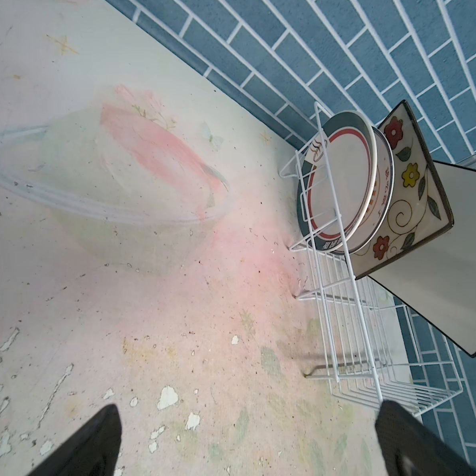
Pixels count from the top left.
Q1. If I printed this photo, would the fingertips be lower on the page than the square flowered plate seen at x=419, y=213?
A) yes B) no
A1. A

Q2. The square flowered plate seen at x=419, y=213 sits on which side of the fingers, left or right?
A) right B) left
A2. A

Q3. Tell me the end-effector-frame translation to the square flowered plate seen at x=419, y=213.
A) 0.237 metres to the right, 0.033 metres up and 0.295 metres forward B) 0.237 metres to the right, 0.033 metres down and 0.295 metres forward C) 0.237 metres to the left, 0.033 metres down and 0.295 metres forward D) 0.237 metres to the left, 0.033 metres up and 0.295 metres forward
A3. B

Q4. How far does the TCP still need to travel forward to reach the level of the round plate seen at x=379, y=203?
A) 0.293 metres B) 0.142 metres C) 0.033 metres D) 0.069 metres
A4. A

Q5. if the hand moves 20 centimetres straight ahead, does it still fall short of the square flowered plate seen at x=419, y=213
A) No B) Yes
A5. B

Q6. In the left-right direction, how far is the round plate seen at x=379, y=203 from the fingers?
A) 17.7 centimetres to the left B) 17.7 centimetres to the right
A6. B

